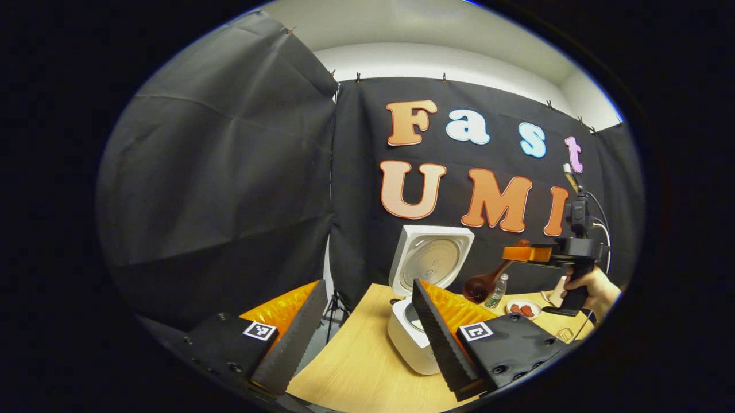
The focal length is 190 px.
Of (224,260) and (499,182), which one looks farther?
(499,182)

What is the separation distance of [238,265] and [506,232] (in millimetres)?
1095

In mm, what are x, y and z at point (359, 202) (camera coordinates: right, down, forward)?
(-41, -27, 972)

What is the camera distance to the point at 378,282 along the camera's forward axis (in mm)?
986

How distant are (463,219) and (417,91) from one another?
843mm

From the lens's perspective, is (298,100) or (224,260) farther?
(298,100)

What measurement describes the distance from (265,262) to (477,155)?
1040 mm

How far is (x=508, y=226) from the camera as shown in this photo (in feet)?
2.277

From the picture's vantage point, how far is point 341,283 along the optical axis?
103.5 cm

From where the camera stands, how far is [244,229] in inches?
17.55

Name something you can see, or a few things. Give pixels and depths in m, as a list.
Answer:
- white rice cooker (409,338): 0.298 m
- dark wooden spoon (487,283): 0.288 m

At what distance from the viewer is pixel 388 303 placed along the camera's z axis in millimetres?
668

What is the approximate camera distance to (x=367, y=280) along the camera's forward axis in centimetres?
103.6

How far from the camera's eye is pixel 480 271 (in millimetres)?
739

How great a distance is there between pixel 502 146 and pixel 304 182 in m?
0.981

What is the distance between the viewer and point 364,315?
574mm

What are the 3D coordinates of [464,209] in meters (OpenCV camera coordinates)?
(0.450, 0.010, 0.771)

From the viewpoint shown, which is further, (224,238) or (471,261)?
(471,261)
